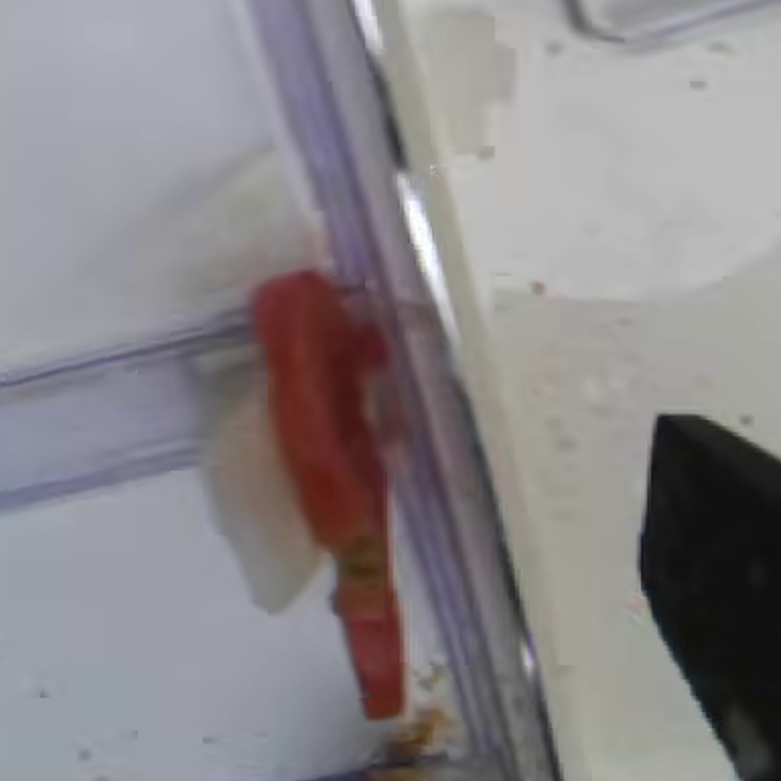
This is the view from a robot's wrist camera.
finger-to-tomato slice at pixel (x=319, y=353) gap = 2.2 in
